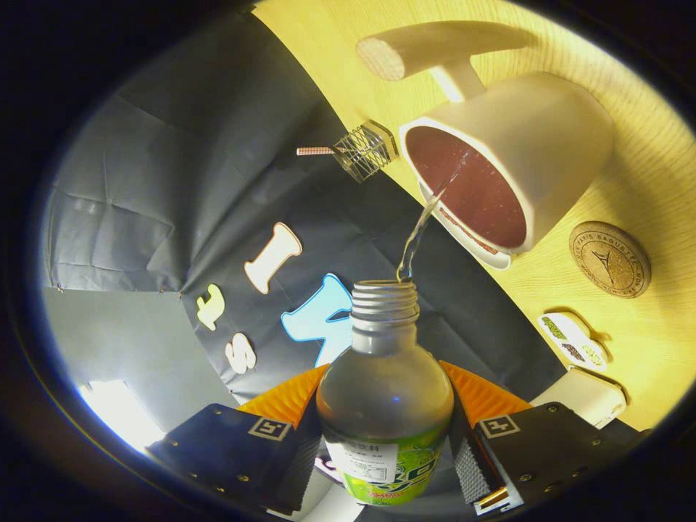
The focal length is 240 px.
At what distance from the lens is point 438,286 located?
572 mm

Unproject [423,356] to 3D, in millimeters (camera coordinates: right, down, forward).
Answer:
(33, 50, 96)

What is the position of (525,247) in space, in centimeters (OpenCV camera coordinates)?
(7.0, -0.7, 7.6)

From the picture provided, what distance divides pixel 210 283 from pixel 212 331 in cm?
26.1

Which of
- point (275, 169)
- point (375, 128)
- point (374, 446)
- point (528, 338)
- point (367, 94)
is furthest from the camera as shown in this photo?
point (275, 169)

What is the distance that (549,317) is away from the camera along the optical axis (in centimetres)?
26.2

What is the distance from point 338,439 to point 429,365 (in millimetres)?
60

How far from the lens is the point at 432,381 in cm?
8.5

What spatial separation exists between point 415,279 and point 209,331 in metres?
1.012

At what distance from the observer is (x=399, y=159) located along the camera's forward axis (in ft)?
1.435

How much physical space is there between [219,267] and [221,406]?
105.6 cm

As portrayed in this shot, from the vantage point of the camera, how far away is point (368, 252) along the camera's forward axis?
666mm

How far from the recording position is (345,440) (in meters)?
0.075

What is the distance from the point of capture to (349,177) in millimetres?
734

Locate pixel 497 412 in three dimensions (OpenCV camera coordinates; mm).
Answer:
(58, 73, 64)

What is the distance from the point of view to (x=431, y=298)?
0.576 metres

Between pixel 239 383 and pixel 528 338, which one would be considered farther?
pixel 239 383

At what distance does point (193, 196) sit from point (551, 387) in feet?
4.224

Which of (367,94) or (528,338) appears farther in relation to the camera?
(528,338)

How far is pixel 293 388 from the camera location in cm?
10.2

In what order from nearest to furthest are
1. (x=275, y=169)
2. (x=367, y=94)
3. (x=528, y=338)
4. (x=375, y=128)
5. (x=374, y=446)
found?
(x=374, y=446)
(x=367, y=94)
(x=375, y=128)
(x=528, y=338)
(x=275, y=169)

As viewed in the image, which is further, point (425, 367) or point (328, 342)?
point (328, 342)

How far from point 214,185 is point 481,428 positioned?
1.005 metres
